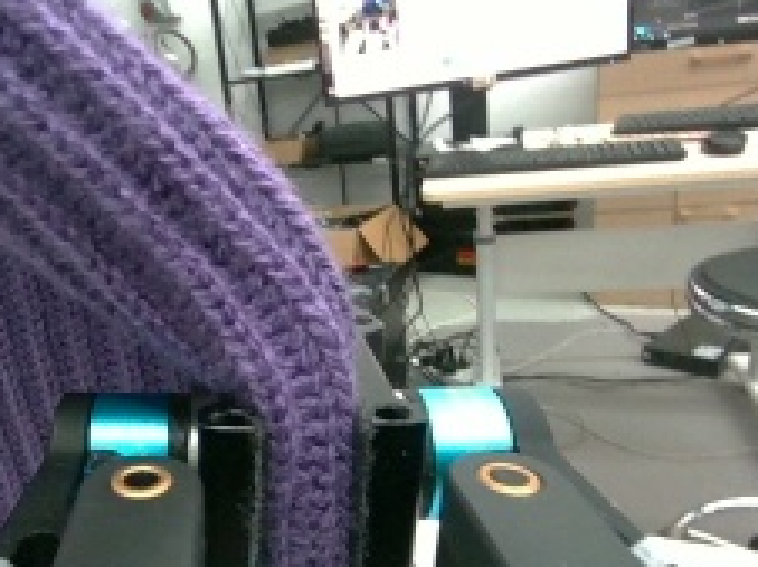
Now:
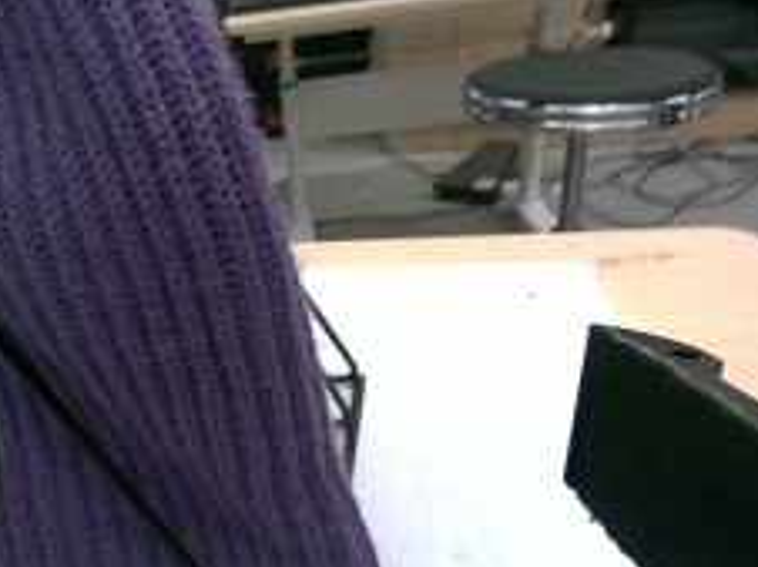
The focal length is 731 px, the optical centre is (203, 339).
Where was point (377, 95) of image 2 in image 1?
[583, 256]
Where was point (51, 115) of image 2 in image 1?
out of view
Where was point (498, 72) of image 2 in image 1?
[730, 268]
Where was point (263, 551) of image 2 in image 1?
out of view
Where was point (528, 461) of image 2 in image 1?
out of view
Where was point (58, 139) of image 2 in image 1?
out of view
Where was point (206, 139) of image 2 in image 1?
out of view
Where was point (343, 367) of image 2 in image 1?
out of view
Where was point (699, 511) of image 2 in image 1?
on the gripper
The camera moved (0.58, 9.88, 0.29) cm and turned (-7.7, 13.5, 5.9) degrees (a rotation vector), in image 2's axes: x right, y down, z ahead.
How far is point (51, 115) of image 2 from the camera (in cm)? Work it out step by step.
In image 1: out of view, so can't triangulate
Depth by eye: about 12.6 cm
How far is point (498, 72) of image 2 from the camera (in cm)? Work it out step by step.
In image 1: (730, 268)
Lens distortion: small
With the camera's turn undone = (730, 268) rotated by (7.7, -13.5, -5.9) degrees = (499, 141)
Disparity in y = 141 - 72 = 69 px
Pixels from centre = 141 - 339 = -198 px
Depth = (focal length * move down - pixels from centre * move ahead) / disparity = (731 * 9.88 - (-198) * 0.29) / 69 = (7222.28 - (-57.42)) / 69 = 7279.7 / 69 = 105.5 cm
